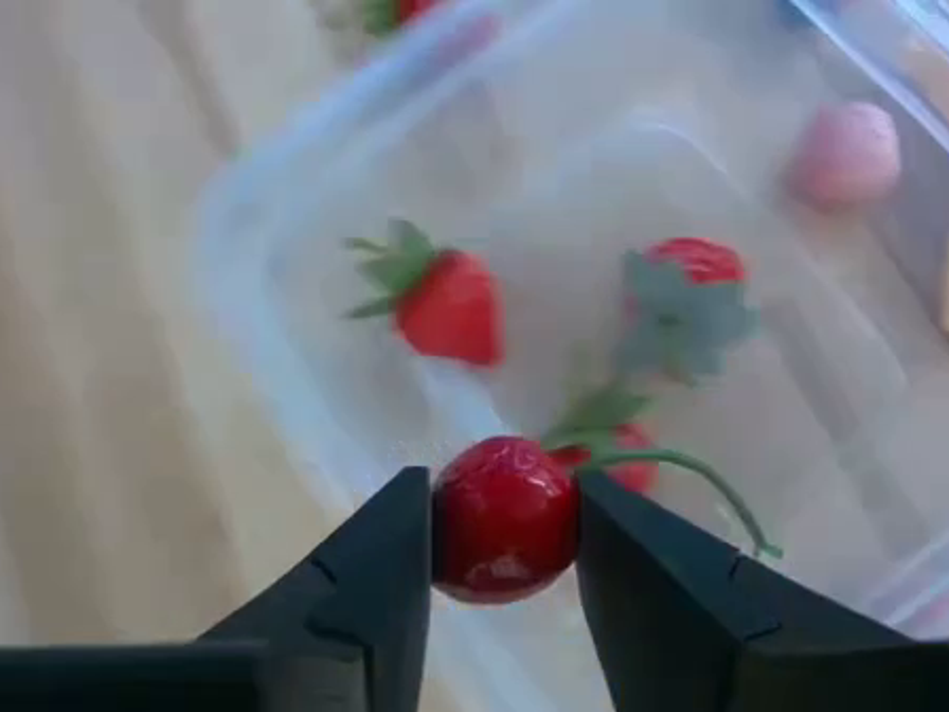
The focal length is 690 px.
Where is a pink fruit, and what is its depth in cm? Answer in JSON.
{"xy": [848, 155], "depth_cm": 21.0}
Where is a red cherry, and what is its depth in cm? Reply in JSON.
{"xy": [505, 494], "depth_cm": 9.7}
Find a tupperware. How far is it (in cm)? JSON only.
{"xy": [570, 128], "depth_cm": 22.8}
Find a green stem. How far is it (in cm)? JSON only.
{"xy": [621, 456], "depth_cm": 20.4}
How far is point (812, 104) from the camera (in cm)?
21.9
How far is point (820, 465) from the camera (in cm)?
19.8
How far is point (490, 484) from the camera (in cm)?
9.8
